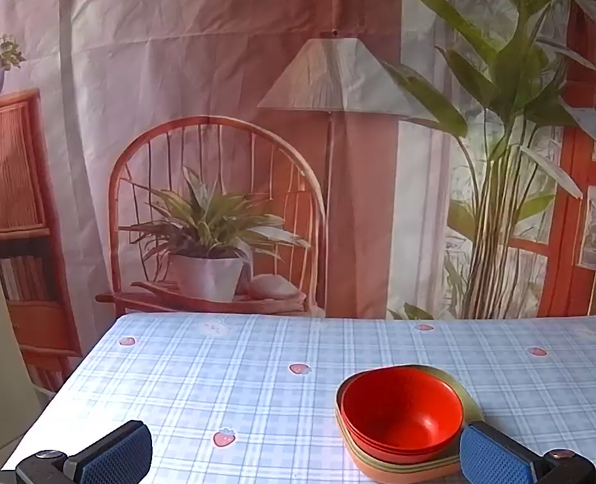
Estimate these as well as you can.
Along the camera's viewing axis, the red round plastic bowl near (399, 408) is 460 mm out.
The z-distance from the camera to the spot at pixel (224, 36) is 693 mm.
The segment joining the red round plastic bowl near (399, 408) and the counter near (249, 392) has a length of 185 mm.
How much farther the counter near (249, 392) is than the spot at pixel (368, 448) from the camera: 166 mm.
The camera is separated from the spot at pixel (91, 285) by 886 mm.
